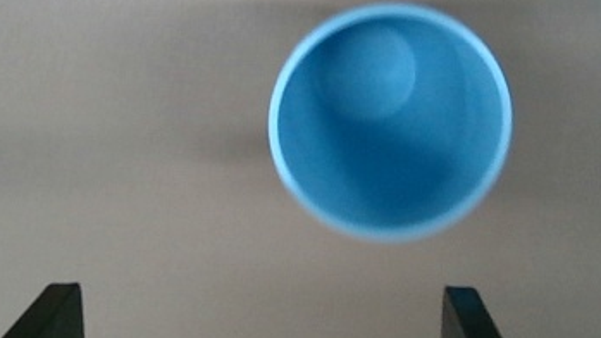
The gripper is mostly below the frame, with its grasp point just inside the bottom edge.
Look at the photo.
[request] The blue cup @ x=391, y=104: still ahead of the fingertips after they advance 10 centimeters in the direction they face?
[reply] Yes.
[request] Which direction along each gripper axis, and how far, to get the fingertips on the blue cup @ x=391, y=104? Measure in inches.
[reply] 2.0 inches to the right, then 1.5 inches up, then 5.8 inches forward.
